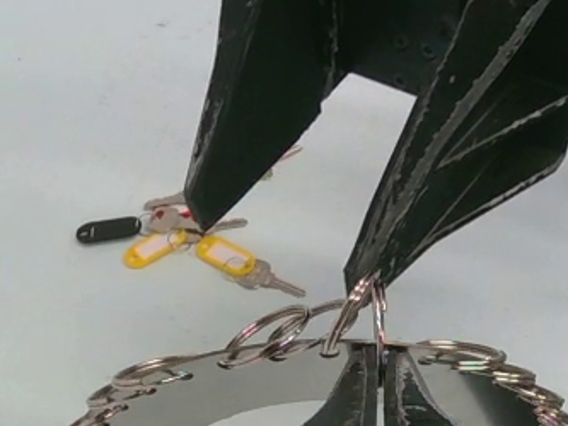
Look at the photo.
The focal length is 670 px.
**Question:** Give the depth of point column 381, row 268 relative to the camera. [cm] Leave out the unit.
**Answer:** 16.0

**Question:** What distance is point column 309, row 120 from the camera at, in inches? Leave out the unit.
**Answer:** 8.6

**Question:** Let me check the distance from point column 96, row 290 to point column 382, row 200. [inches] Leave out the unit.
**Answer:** 15.3

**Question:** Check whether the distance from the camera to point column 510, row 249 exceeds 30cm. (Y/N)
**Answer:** Y

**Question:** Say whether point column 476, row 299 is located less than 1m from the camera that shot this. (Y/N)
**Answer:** Y

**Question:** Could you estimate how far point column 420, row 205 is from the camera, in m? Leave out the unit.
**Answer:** 0.165

